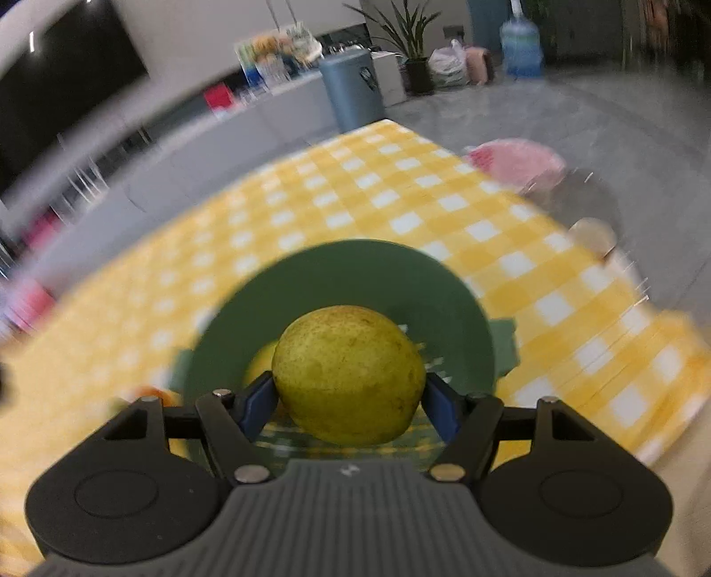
Depth estimate for the pink cushioned seat at (518,160), please. about 27.3 inches
Which one's further back, the green bowl at (356,271) or the blue bin at (353,87)? the blue bin
Depth reading at the surface at (231,376)? about 8.4 inches
In this picture, how far from the camera is the yellow-green pear at (349,373)? about 4.1 inches
what is distance of the yellow checked tablecloth at (356,187) to the camera about 16.0 inches
At what distance from the camera does the surface at (173,340) appear? about 12.8 inches
